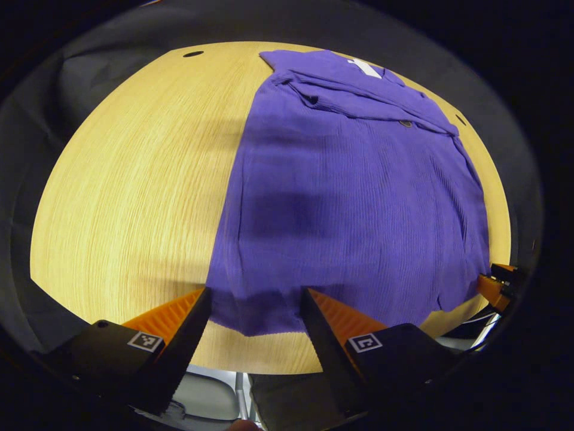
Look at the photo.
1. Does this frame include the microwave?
No
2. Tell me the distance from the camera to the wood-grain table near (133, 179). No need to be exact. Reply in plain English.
Around 6 inches.
